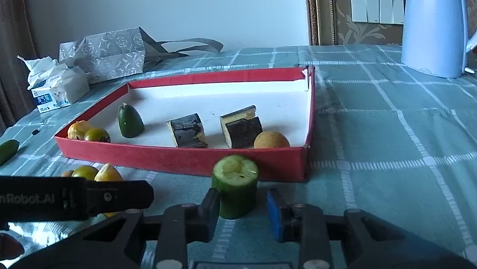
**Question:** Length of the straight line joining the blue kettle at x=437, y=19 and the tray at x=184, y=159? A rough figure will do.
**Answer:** 19 in

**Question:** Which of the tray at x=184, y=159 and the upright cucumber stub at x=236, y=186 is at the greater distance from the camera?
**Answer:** the tray

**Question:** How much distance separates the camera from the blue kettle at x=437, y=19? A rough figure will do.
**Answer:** 13 in

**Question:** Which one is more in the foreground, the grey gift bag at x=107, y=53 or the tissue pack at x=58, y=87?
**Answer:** the tissue pack

